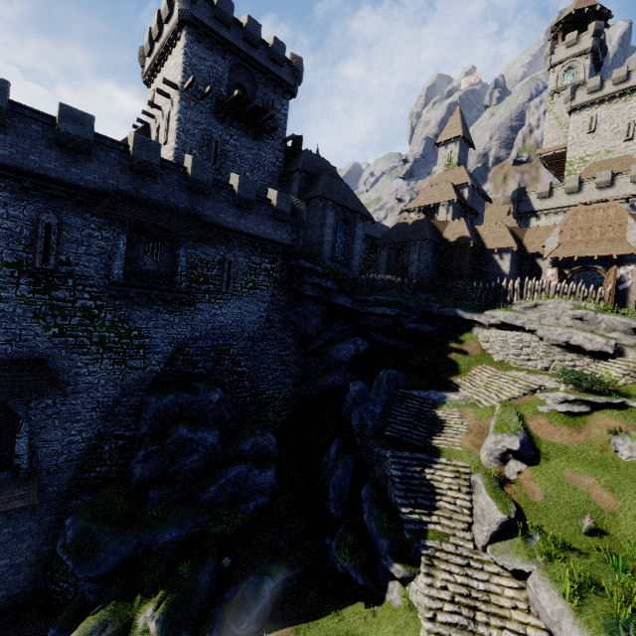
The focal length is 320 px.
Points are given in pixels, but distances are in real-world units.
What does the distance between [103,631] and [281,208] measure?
75.3 feet

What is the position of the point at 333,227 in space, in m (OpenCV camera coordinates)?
(1.33, -7.86, 27.50)

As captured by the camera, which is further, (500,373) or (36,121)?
(500,373)

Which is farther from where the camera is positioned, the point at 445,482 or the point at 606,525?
the point at 445,482

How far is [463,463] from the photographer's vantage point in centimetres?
1602

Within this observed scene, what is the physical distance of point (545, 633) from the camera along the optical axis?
10195 millimetres

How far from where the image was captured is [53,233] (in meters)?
15.1

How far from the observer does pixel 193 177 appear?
18547 mm

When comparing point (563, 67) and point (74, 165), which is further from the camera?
point (563, 67)

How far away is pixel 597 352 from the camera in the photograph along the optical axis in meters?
20.3

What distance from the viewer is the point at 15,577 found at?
49.8 feet

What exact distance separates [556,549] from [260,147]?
3237 centimetres

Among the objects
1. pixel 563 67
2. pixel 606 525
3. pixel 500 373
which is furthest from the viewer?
pixel 563 67

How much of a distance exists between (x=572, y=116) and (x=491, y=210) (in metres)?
15.7

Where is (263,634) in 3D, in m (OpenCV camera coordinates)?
(-2.29, 13.37, 13.43)

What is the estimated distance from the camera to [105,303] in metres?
16.9

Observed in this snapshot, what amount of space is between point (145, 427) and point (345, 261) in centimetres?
1996

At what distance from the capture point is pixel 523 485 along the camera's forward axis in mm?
14352

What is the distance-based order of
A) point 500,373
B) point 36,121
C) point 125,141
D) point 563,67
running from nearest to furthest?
point 36,121, point 500,373, point 125,141, point 563,67

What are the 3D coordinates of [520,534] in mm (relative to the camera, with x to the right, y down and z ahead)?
(7785, 8321, 12242)

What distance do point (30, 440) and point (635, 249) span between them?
41.2 meters

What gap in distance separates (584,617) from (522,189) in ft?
160

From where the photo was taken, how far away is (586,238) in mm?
27562
